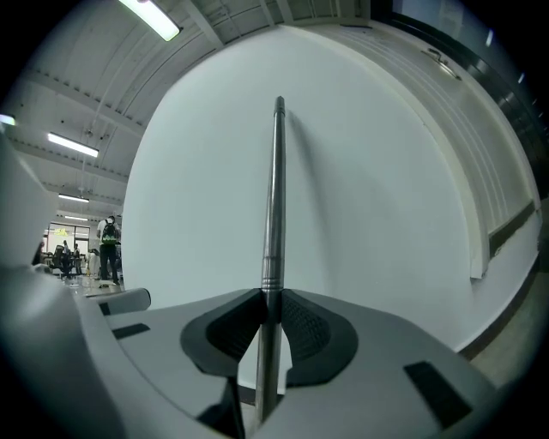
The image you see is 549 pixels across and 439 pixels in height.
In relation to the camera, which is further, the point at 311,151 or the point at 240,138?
the point at 240,138

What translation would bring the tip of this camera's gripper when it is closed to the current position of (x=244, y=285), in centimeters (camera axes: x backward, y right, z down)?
(-13.1, -5.1, 7.8)

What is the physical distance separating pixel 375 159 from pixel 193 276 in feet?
1.560

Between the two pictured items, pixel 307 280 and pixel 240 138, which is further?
pixel 240 138

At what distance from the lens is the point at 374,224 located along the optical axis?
18.3 cm

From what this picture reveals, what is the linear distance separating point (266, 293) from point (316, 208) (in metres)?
0.154

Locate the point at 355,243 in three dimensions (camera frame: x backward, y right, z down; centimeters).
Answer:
(-18.8, 13.4, 3.7)

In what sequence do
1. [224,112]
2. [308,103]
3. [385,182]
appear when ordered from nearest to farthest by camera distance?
[385,182]
[308,103]
[224,112]

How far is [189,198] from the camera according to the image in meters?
0.306

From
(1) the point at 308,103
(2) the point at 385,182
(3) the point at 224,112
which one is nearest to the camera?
(2) the point at 385,182

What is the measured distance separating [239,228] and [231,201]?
60 millimetres

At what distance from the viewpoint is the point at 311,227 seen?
209 mm

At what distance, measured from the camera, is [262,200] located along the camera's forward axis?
23.8 cm

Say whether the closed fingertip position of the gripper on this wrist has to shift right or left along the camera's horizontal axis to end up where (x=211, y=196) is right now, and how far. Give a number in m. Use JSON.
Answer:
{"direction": "left", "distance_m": 0.135}

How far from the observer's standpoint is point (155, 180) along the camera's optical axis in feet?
1.235

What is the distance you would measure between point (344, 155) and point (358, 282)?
0.222 m

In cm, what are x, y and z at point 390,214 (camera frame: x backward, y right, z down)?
(-17.7, 20.2, -0.9)

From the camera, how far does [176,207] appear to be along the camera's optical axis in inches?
12.73

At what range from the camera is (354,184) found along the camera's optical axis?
196 millimetres

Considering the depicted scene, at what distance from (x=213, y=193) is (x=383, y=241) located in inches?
13.85

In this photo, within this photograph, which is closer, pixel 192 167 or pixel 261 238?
pixel 261 238

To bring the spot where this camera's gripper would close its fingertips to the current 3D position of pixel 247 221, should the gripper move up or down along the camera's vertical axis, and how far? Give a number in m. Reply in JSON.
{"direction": "up", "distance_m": 0.050}

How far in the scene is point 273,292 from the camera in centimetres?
10.9

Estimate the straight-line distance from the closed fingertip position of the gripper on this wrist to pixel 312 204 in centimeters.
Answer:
15.0

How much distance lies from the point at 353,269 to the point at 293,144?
251 millimetres

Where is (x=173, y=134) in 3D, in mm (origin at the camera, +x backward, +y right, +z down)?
(-377, -391, -339)

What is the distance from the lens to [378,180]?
7.31 inches
